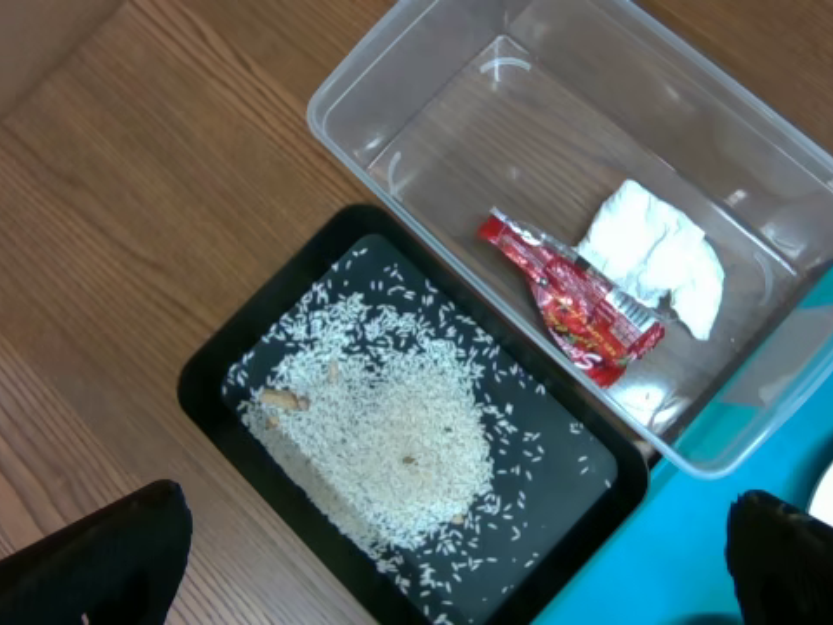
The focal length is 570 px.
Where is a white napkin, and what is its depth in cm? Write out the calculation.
Position in the image: (642, 245)
Edges: (597, 213), (721, 296)
Span in the image = sqrt((721 - 597)**2 + (296 - 213)**2) = 149 px
Real span ~ 9.9 cm
Distance from the camera = focal length * real span / span in the image = 570 * 9.9 / 149 = 37.9 cm
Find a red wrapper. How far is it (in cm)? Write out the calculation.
Position in the image: (608, 330)
Edges: (485, 224), (635, 358)
Span in the image = sqrt((635 - 485)**2 + (358 - 224)**2) = 201 px
Real span ~ 13.1 cm
Distance from the camera = focal length * real span / span in the image = 570 * 13.1 / 201 = 37.1 cm
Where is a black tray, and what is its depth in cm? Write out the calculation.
Position in the image: (582, 511)
Edges: (264, 288), (561, 585)
Span in the image = sqrt((561 - 264)**2 + (585 - 288)**2) = 420 px
Real span ~ 28.4 cm
Distance from the camera = focal length * real span / span in the image = 570 * 28.4 / 420 = 38.5 cm
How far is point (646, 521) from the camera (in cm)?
37.9
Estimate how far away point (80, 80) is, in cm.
46.1
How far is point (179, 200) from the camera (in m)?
0.439
